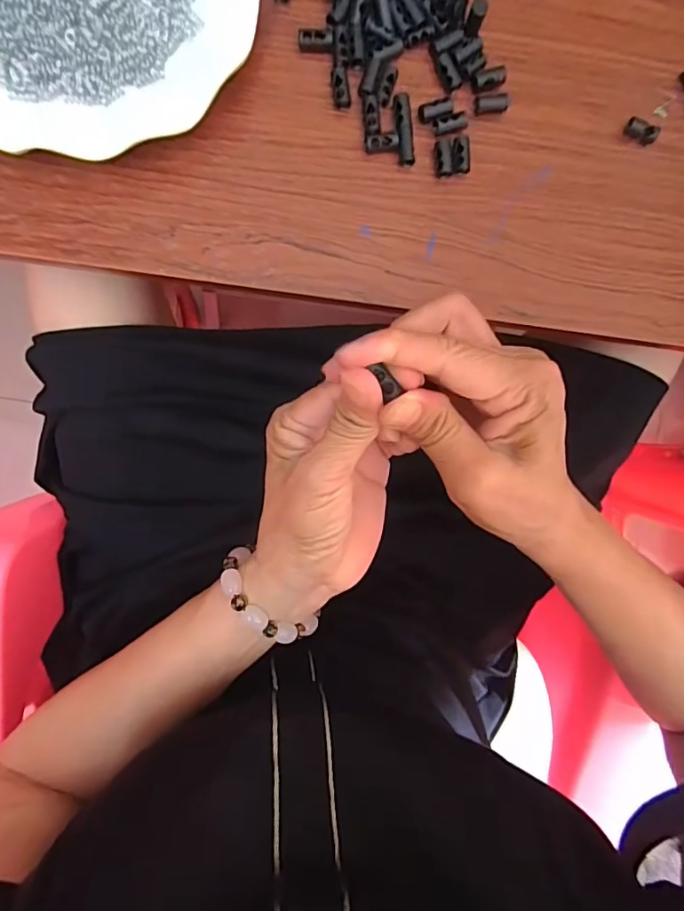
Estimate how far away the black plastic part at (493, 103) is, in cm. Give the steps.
Opposite edges: (473, 105), (509, 102)
Real size ≈ 2.1 cm
Size in the image = √((509 - 473)² + (105 - 102)²) = 36 px
Focal length ≈ 510 px
Distance from the camera = focal length · real size / size in the image = 510 · 2.1 / 36 = 29.8 cm
